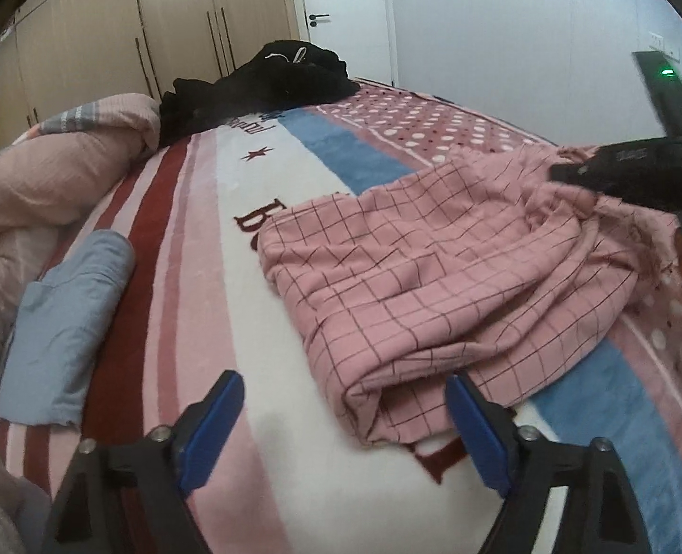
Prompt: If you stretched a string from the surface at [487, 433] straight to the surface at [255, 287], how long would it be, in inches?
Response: Just about 7.1 in.

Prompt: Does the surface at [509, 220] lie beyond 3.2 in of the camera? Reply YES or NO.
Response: YES

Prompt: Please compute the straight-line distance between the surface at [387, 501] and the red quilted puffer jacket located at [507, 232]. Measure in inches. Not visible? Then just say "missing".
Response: missing

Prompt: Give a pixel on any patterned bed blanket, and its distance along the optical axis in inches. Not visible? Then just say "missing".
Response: [299, 486], 4.4 in

